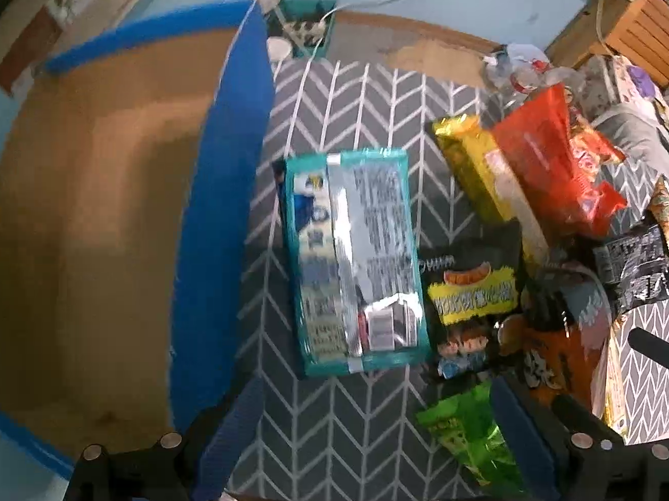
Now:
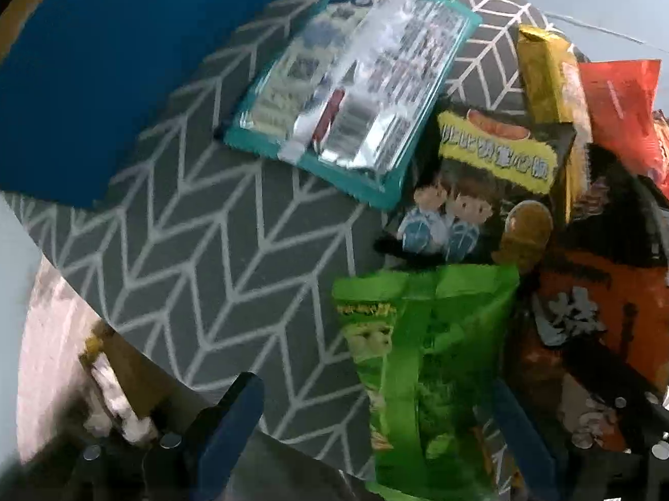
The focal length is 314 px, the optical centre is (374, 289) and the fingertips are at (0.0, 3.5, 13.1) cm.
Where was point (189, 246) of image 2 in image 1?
[323, 440]
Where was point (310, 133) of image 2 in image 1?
[358, 345]
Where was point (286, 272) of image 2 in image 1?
[387, 423]
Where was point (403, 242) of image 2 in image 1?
[444, 375]
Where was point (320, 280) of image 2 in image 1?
[407, 416]
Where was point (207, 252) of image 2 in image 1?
[335, 437]
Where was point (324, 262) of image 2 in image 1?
[405, 406]
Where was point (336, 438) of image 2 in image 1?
[457, 483]
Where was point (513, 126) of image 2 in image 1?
[477, 268]
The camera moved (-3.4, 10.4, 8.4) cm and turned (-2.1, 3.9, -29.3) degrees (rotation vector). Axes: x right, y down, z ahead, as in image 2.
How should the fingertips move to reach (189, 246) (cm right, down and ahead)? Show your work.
Same point in image 1: (323, 440)
Lens distortion: too large to triangulate
Estimated depth ≈ 11.9 cm
Right of the camera ≈ -8.1 cm
Down from the camera ≈ -1.9 cm
Offset = (right, down, depth) − fingertips = (-8.1, -1.9, 11.9) − (0.0, 3.5, 13.1) = (-8.1, -5.4, -1.2) cm
Between the fingers? no
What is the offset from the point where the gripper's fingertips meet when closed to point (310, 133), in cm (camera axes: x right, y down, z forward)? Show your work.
Same point in image 1: (358, 345)
Lens distortion: too large to triangulate
Estimated depth ≈ 12.7 cm
Right of the camera ≈ -2.9 cm
Down from the camera ≈ -7.0 cm
Offset = (right, down, depth) − fingertips = (-2.9, -7.0, 12.7) − (0.0, 3.5, 13.1) = (-2.9, -10.5, -0.4) cm
Between the fingers? no
